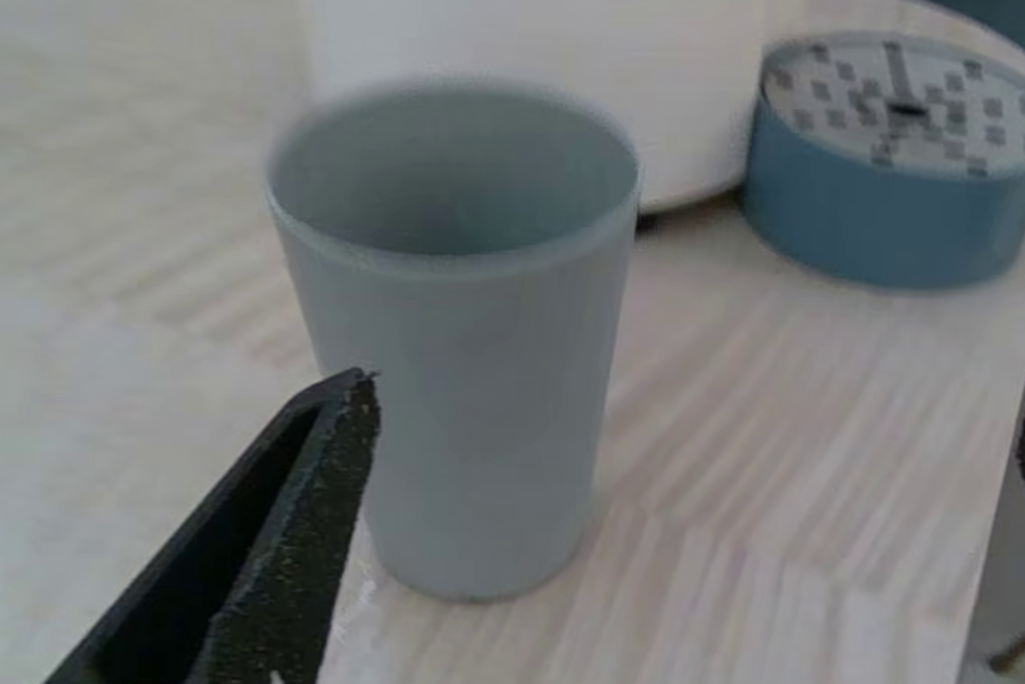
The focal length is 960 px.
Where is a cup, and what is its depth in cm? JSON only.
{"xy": [449, 182], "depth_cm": 24.2}
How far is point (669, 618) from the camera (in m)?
0.270
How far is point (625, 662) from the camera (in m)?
0.259
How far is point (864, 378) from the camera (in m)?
0.345
